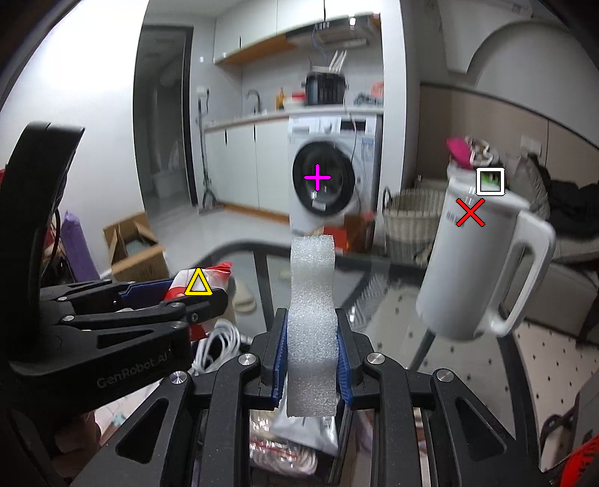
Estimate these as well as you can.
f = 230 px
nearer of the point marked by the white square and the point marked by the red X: point marked by the red X
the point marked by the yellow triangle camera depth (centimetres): 14.9
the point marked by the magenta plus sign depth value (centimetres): 141.0
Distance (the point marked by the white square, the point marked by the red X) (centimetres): 123.0
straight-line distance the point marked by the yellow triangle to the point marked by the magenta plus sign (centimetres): 137.8
